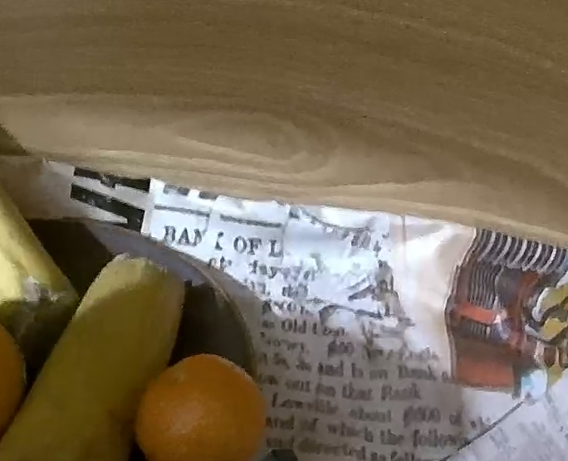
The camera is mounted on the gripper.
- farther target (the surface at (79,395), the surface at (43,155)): surface at (43,155)
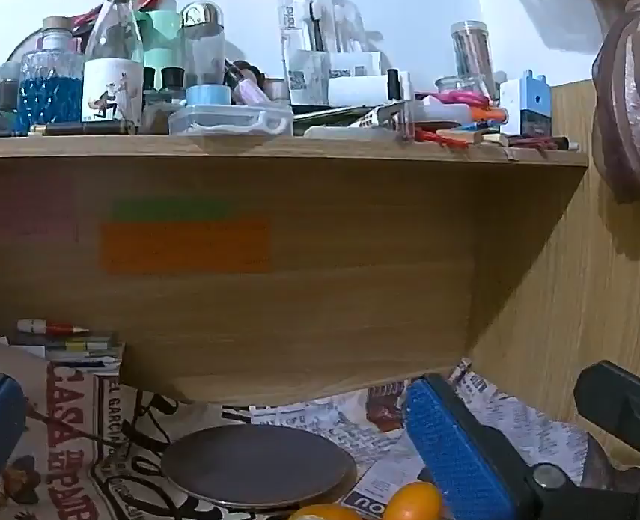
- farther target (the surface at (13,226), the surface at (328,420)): surface at (328,420)
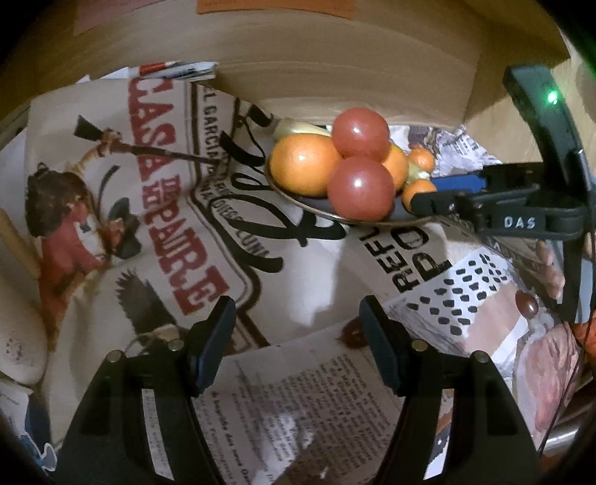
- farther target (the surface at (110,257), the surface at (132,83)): surface at (110,257)
